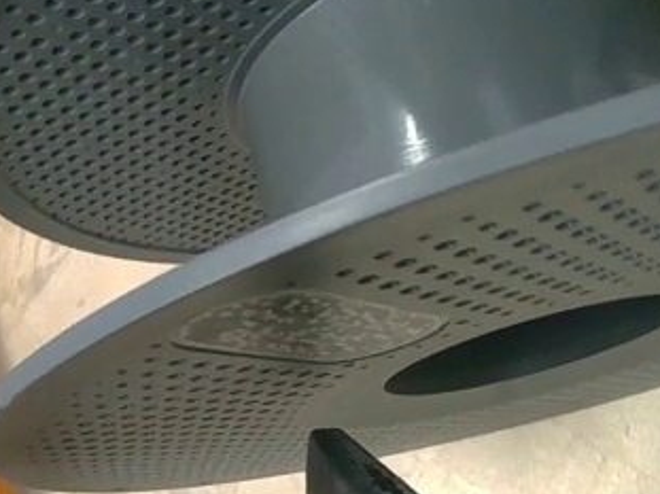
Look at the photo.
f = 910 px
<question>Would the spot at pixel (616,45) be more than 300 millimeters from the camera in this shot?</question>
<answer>No.</answer>
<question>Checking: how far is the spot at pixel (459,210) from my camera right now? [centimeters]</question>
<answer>Around 9.0 centimeters.</answer>
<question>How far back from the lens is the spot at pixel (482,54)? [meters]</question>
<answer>Around 0.138 meters.</answer>
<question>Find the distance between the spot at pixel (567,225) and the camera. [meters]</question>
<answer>Around 0.099 meters.</answer>
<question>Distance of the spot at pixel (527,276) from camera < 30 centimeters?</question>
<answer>Yes.</answer>
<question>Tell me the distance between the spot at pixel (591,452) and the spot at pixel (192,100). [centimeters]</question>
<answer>Around 16.2 centimeters.</answer>
